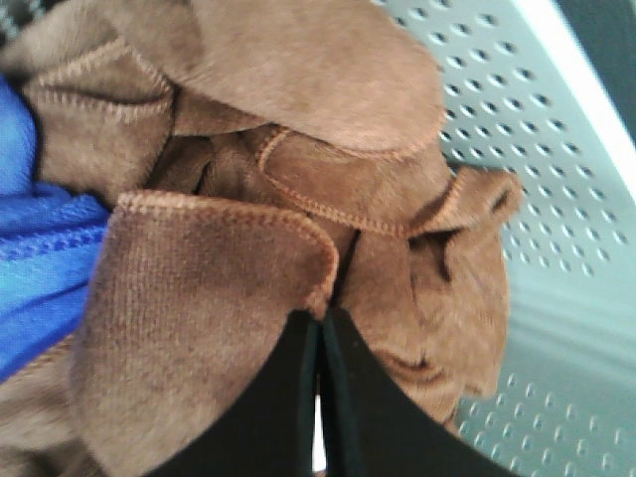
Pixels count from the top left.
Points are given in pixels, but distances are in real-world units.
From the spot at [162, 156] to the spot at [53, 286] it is 0.05 metres.
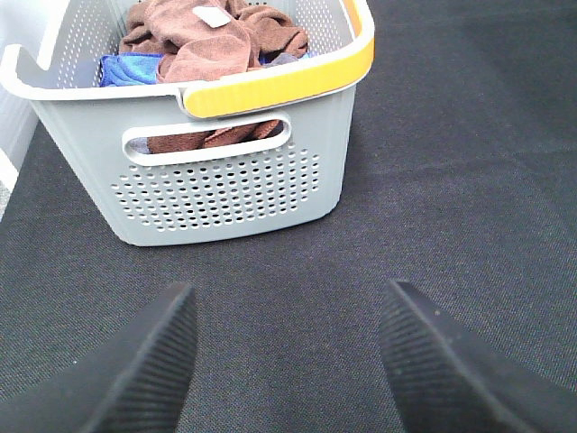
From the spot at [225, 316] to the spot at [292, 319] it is 0.06 metres.
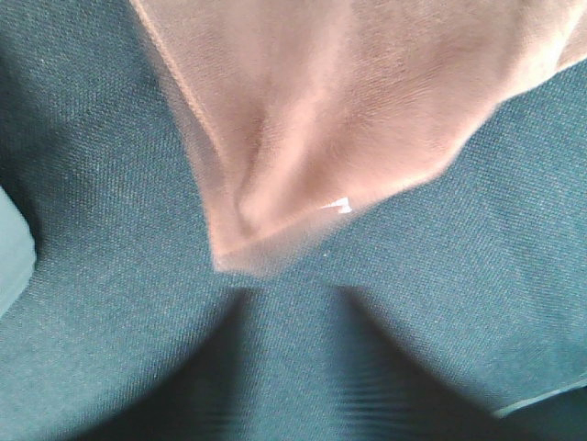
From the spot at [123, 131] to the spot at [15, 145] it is 0.05 metres.
